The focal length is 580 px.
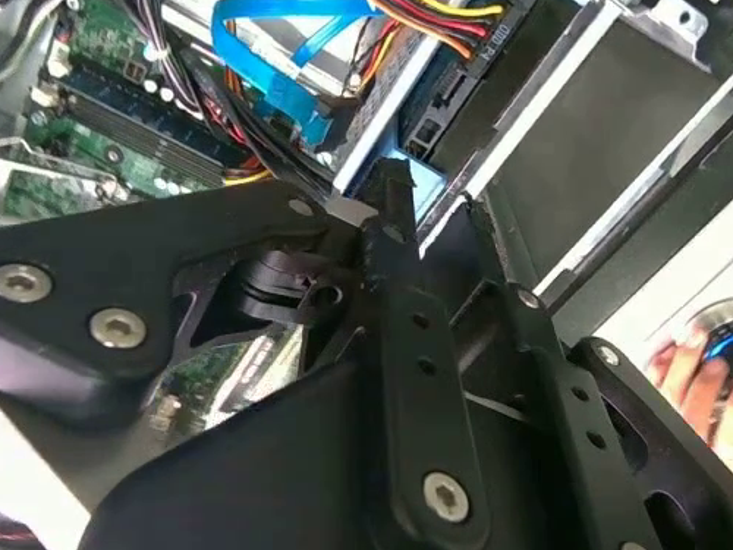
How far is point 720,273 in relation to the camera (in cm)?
40.4

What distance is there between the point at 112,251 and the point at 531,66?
0.463ft

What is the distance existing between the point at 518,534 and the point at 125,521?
0.147 feet

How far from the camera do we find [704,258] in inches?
15.67

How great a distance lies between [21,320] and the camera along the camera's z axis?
2.51 inches

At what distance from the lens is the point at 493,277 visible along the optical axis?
0.124 metres

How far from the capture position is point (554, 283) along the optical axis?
202 millimetres

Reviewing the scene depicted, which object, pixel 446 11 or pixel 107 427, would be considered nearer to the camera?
pixel 107 427

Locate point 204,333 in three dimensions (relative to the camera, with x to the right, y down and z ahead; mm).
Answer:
(-27, 10, 98)

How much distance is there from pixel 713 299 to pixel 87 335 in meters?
0.454

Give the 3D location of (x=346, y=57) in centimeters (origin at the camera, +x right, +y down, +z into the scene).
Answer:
(-1.1, -12.1, 31.9)

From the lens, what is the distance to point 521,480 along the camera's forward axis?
8.0 centimetres

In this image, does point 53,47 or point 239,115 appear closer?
point 239,115

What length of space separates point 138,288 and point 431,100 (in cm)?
13.1

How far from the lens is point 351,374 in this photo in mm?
84

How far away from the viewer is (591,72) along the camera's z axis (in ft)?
0.929

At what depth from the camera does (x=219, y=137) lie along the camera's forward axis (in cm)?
29.1

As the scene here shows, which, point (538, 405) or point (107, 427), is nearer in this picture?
point (107, 427)

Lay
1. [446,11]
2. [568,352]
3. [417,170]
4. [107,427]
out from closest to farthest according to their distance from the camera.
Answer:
[107,427], [568,352], [446,11], [417,170]

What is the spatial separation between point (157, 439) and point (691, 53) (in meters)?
0.180

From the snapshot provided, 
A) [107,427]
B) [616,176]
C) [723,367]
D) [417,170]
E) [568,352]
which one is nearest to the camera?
[107,427]

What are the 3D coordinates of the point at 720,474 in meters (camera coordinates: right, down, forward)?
(0.058, 0.033, 0.094)
